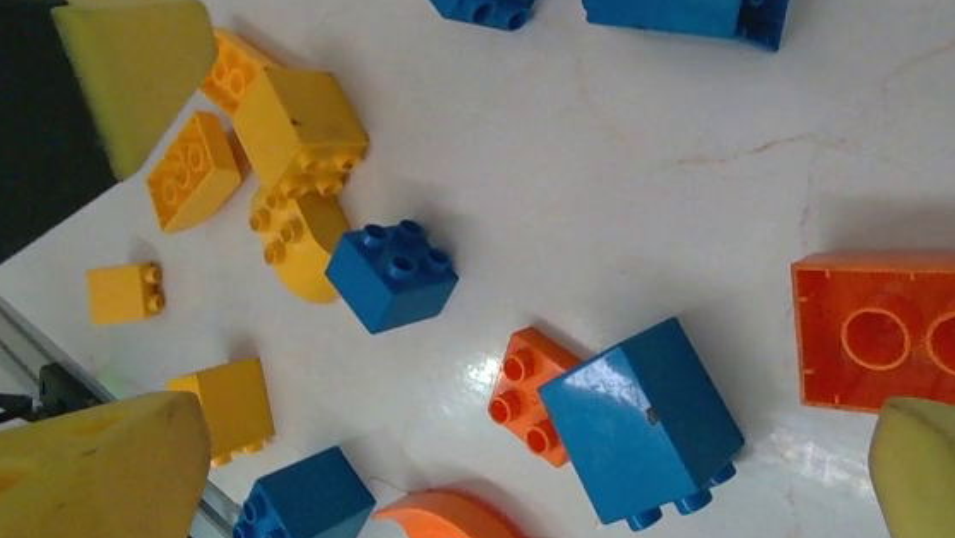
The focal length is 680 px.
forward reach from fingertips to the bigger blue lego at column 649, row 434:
0.049m
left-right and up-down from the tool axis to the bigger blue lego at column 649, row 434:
0.027m to the right; 0.053m down
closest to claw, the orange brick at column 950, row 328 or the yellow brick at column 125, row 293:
The orange brick
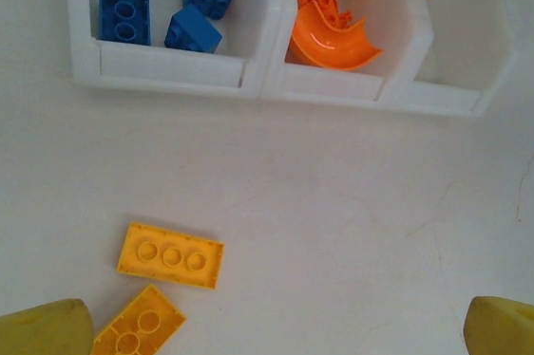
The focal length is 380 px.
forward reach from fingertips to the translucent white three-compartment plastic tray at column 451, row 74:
0.330m
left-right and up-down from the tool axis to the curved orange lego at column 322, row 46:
0.036m to the right; 0.040m up
